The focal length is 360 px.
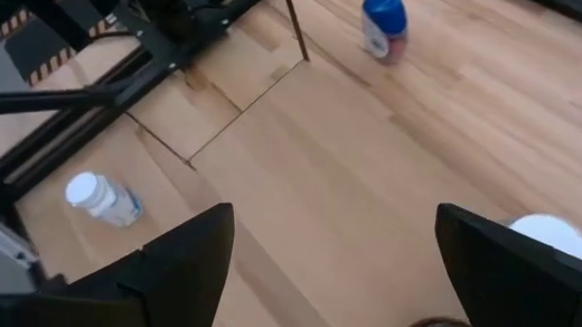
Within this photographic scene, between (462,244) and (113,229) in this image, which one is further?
(113,229)

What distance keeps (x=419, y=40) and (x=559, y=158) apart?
0.229 meters

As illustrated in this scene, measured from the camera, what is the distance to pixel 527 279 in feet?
0.226

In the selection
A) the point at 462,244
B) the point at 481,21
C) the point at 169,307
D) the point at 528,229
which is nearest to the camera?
the point at 169,307

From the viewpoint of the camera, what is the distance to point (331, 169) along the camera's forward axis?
40.0 cm

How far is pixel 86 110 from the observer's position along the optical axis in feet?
1.874

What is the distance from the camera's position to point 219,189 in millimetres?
423

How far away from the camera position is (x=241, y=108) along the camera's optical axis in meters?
0.520

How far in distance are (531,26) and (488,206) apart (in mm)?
279

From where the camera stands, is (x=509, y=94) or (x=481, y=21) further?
(x=481, y=21)

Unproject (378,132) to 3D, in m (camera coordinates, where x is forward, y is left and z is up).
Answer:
(0.404, -0.098, 0.034)

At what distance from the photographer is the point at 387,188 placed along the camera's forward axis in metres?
0.377

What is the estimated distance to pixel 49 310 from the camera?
0.134 feet

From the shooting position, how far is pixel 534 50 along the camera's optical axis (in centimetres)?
44.7

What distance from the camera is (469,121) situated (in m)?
0.430

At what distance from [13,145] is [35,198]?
109 mm

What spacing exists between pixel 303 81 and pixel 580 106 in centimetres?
32.5

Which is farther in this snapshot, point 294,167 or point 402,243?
point 294,167

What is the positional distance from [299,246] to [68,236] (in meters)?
0.333

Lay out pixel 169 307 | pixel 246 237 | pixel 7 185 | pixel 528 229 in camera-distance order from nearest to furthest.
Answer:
pixel 169 307 → pixel 528 229 → pixel 246 237 → pixel 7 185

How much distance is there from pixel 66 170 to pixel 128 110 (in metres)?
0.125

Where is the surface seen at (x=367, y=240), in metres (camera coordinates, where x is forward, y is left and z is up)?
(0.362, -0.077, -0.076)

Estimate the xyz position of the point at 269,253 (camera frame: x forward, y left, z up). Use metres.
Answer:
(0.381, 0.022, -0.093)
